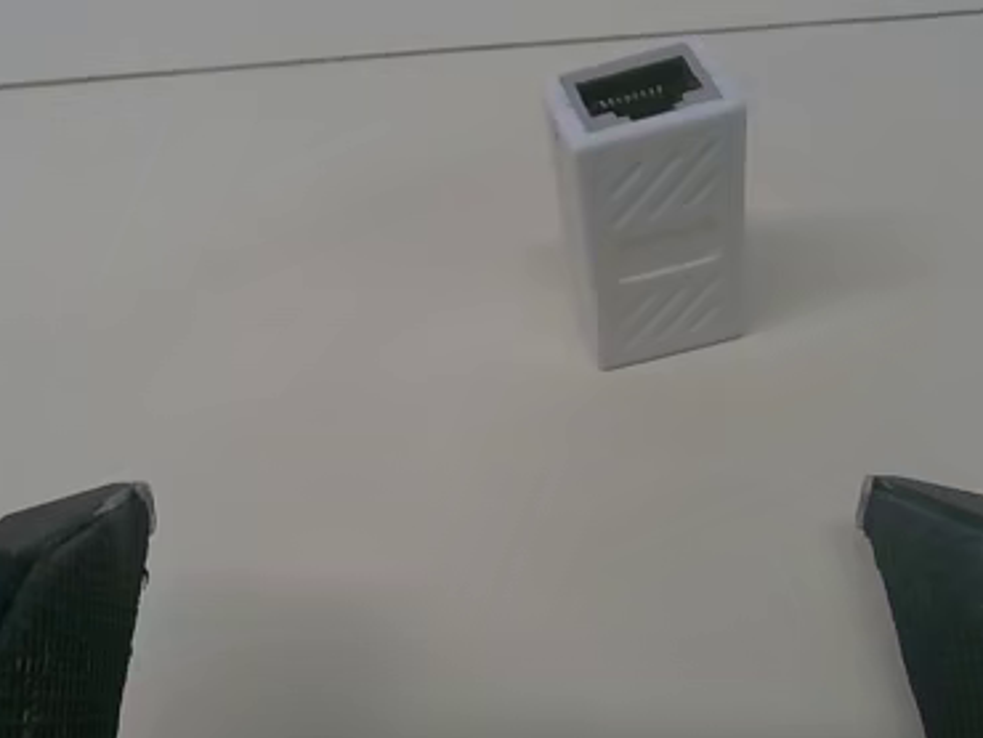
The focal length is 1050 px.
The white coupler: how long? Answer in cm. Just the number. 4.1
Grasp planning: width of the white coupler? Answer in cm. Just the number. 2.1
